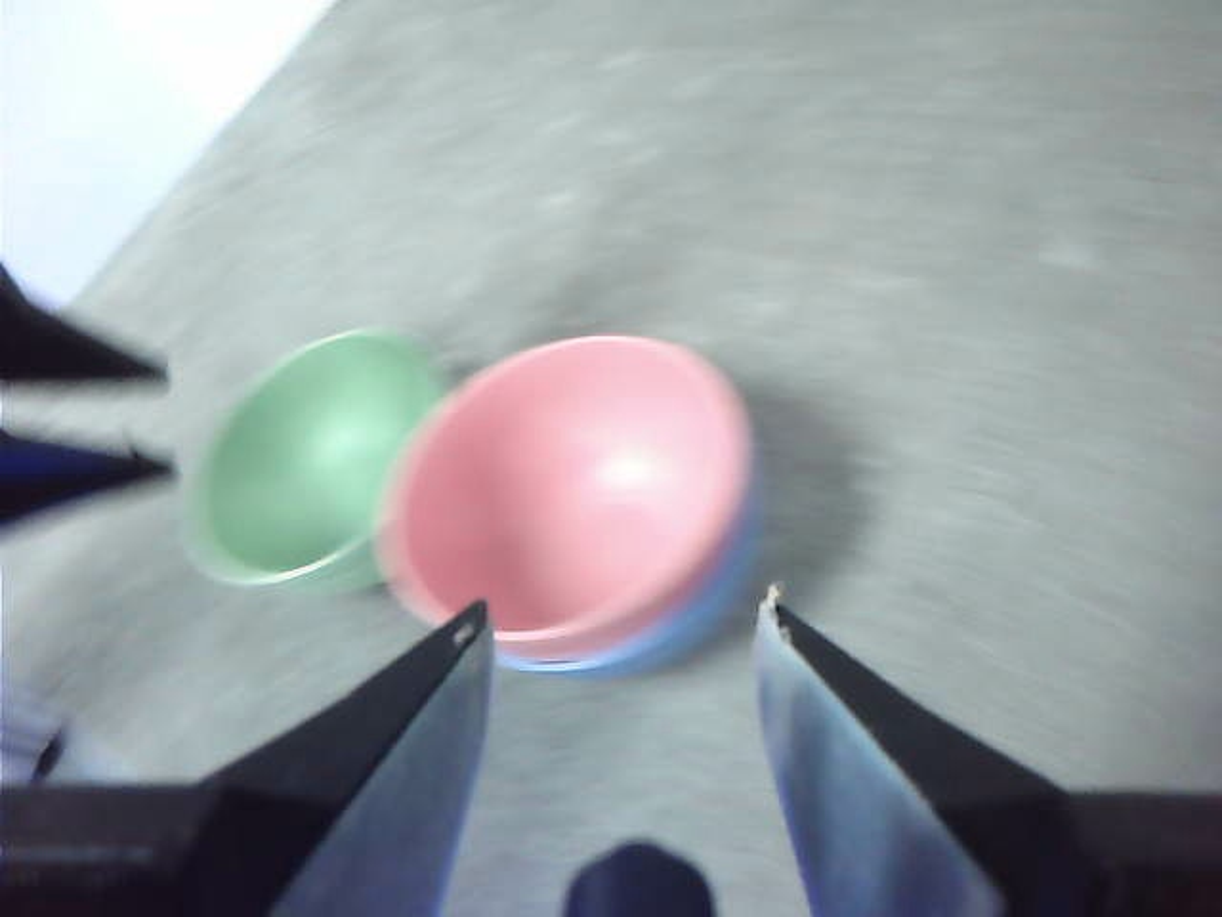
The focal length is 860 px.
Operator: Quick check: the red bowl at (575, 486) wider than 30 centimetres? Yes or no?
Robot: No
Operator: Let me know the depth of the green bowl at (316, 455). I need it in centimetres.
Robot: Approximately 50.1 centimetres
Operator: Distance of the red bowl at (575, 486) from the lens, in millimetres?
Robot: Approximately 414 millimetres
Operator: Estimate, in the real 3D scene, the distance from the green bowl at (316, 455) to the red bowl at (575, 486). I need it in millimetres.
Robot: Approximately 179 millimetres
